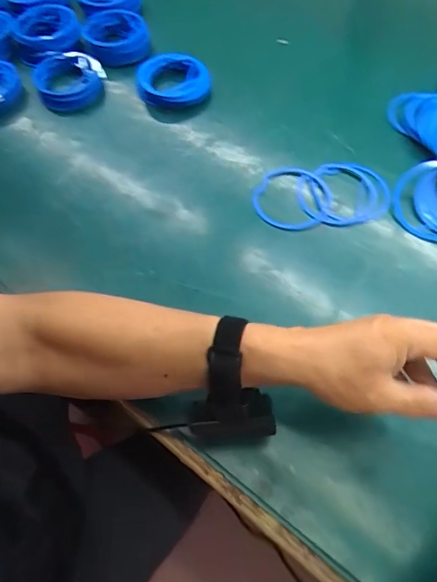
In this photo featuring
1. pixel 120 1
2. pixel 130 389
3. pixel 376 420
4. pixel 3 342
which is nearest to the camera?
pixel 3 342

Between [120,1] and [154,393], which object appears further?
[120,1]

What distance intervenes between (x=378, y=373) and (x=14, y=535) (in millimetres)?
386

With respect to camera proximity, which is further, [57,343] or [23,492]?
[23,492]

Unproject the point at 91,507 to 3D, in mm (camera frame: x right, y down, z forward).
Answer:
(-158, 270, 520)

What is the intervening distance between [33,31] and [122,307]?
0.58m

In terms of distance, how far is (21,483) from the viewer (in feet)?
1.47

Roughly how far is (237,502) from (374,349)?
187 mm

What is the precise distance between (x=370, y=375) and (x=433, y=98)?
445 millimetres

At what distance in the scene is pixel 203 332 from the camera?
322 millimetres

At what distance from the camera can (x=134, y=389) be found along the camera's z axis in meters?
0.34

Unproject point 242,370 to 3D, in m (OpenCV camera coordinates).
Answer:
(0.018, 0.060, 0.315)

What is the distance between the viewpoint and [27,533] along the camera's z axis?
432mm

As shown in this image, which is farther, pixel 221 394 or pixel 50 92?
pixel 50 92

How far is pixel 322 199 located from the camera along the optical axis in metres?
0.52

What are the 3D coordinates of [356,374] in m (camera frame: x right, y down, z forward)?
(0.097, 0.059, 0.293)

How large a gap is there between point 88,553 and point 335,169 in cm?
55.8

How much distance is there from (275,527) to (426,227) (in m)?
0.37

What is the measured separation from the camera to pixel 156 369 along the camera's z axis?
32.8 centimetres

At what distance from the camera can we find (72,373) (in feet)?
1.10

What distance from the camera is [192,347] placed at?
1.041ft

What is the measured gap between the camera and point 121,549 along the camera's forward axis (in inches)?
20.42

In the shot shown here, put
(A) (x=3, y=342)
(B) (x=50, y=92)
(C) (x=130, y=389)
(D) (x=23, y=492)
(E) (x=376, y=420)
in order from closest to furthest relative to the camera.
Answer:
(A) (x=3, y=342) → (C) (x=130, y=389) → (E) (x=376, y=420) → (D) (x=23, y=492) → (B) (x=50, y=92)
